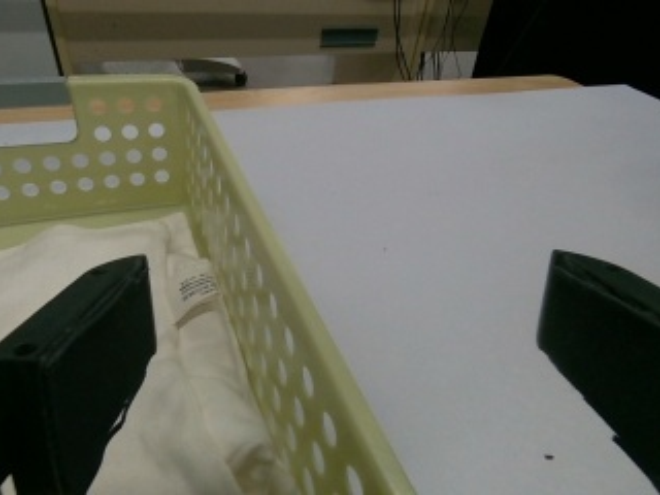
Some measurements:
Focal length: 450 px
[request] Is the separation between point (364, 135) and the camera under 90 cm? (Y/N)
[reply] Y
[request] How far does the camera sit from point (52, 62)? [centimetres] Round it. Answer in a sentence.
[reply] Its depth is about 116 cm.
[request] Quick one: depth of point (440, 40)? [centimetres] Round it. Tell me briefly.
[reply] 165 cm or so.
[request] I'd like the distance from the camera to point (285, 436). [centimetres] Round it. Answer in a sentence.
[reply] It's roughly 15 cm from the lens.
[request] Tell me: point (508, 161) or the basket at (275, 341), which is nearer the camera? Answer in a sentence.
[reply] It looks like the basket at (275, 341) is nearer.
[request] What's the straight distance from point (116, 469) over to the basket at (275, 341)? [centimetres] Round it. Tell me briefly.
[reply] Best guess: 6 cm.
[request] please estimate depth for point (658, 357)
[centimetres] Round it. Answer in a sentence.
[reply] It's roughly 7 cm from the lens.
[request] distance point (440, 40) and point (658, 357)
[centimetres] Round it. Tell me briefly.
[reply] roughly 180 cm
